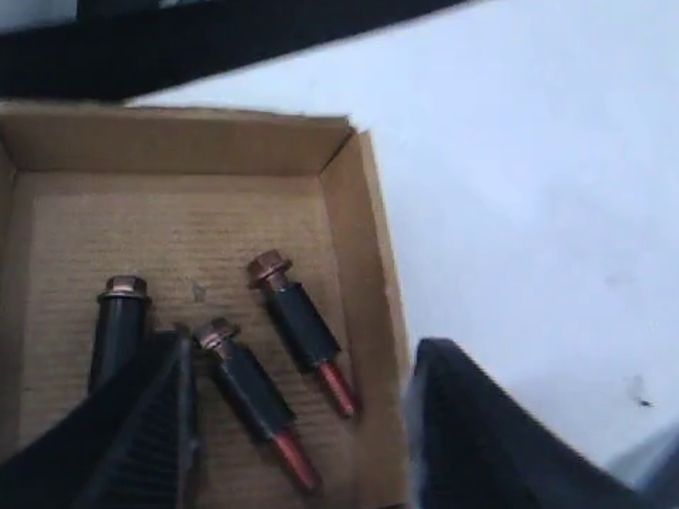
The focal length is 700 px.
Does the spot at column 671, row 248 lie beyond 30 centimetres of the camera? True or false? True.
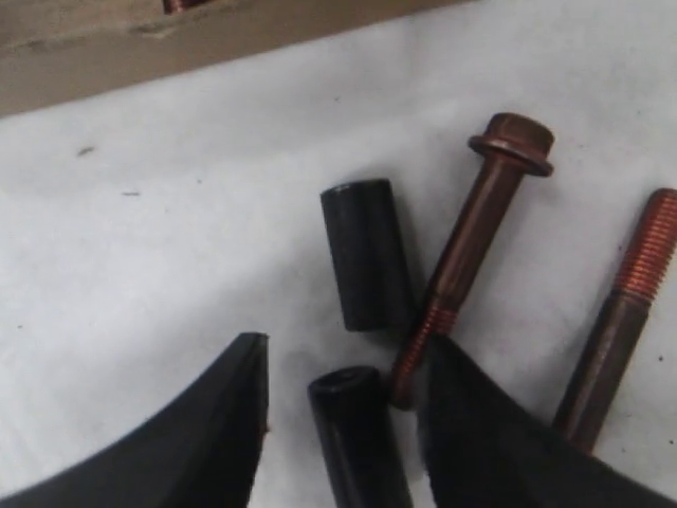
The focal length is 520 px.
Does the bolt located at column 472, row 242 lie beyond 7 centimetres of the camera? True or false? True.
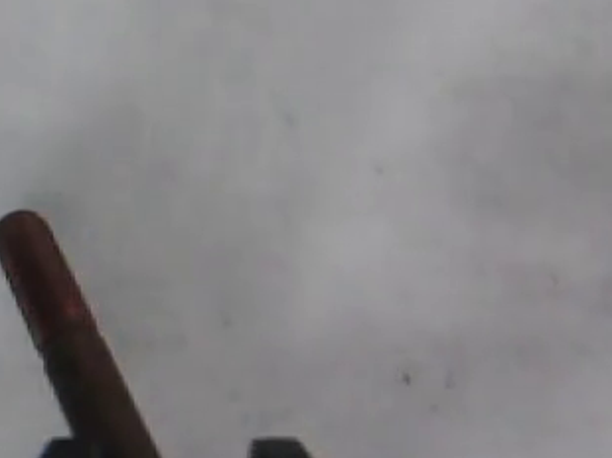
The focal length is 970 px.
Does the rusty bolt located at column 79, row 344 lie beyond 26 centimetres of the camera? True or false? False.
